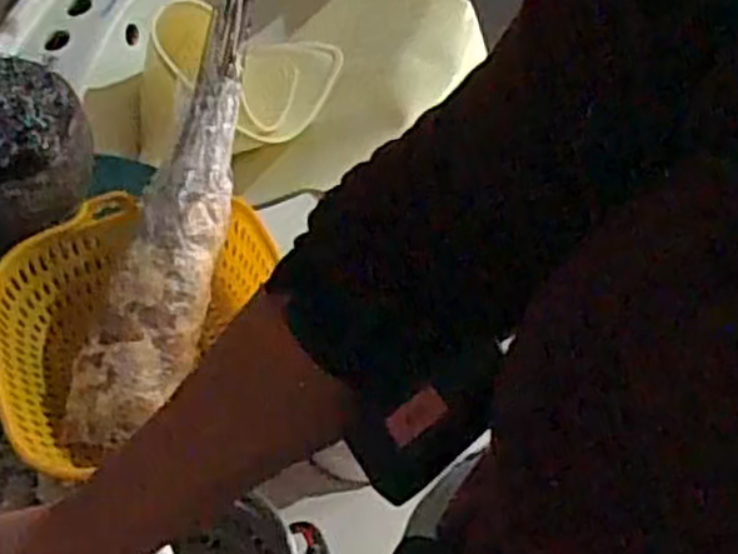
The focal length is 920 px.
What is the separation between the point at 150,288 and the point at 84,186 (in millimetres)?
96

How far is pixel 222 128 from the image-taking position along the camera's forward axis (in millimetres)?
613

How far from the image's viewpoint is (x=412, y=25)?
2.739 ft

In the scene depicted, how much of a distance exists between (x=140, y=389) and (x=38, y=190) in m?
0.15

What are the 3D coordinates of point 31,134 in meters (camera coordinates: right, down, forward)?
(-0.220, -0.093, 0.576)

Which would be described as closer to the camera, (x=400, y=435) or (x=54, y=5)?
(x=400, y=435)

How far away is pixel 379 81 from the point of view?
2.677 feet

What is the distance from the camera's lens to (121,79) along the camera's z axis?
2.894 ft

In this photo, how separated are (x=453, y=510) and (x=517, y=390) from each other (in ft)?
0.19

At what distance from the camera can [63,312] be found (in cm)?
63.6

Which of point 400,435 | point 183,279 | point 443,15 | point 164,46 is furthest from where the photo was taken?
point 443,15

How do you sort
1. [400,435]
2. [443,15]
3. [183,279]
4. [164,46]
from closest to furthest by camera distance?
[400,435]
[183,279]
[164,46]
[443,15]

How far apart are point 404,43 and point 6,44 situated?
37.9 centimetres

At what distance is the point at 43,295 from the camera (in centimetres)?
62.1

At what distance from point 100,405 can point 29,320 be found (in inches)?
3.82

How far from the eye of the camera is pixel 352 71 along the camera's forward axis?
0.83 m

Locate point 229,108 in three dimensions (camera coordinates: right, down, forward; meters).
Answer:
(-0.096, -0.116, 0.618)

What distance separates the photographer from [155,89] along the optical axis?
2.832ft

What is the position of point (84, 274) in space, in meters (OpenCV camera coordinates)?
(-0.202, -0.002, 0.639)

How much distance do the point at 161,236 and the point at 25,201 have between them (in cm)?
9.9

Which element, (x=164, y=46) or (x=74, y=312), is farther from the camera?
(x=164, y=46)

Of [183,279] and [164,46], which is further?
[164,46]

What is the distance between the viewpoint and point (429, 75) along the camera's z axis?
810mm
